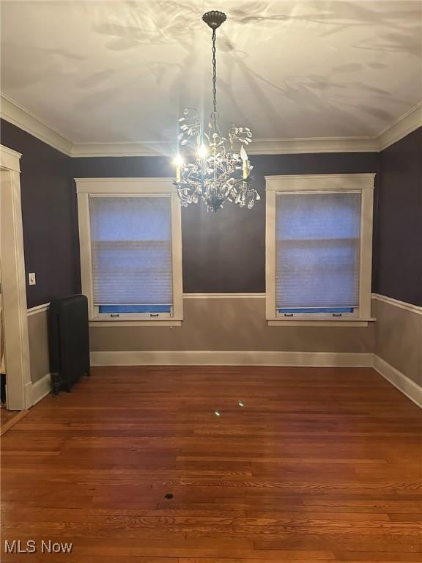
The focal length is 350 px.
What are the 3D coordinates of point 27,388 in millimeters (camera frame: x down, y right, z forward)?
(1013, -1732, 3316)

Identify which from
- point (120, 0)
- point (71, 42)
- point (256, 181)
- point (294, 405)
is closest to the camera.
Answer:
point (120, 0)

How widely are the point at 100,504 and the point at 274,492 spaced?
1.06 meters

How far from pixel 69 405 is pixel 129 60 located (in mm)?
2991

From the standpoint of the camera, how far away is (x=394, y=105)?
10.2ft

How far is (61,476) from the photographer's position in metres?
2.35

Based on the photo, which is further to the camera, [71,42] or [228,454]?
[228,454]

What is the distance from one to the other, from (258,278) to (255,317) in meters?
0.49

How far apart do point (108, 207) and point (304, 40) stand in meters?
2.89

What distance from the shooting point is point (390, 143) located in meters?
3.82

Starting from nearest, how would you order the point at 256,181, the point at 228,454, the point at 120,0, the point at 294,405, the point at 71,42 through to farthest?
the point at 120,0, the point at 71,42, the point at 228,454, the point at 294,405, the point at 256,181

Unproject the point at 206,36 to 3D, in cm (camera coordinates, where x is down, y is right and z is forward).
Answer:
(-146, -2, 210)

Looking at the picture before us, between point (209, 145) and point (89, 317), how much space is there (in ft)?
9.86

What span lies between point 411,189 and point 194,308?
2.67 m

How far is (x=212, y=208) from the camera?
7.39 ft

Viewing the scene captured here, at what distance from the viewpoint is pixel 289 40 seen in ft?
7.01

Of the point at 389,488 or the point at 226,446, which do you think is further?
the point at 226,446

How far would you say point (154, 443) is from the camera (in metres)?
2.71

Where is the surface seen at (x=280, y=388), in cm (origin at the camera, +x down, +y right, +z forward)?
(113, 73, 371)

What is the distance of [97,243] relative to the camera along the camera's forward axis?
4332 millimetres

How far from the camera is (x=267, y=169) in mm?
4191

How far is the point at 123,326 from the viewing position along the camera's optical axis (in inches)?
174

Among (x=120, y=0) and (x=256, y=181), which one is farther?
(x=256, y=181)
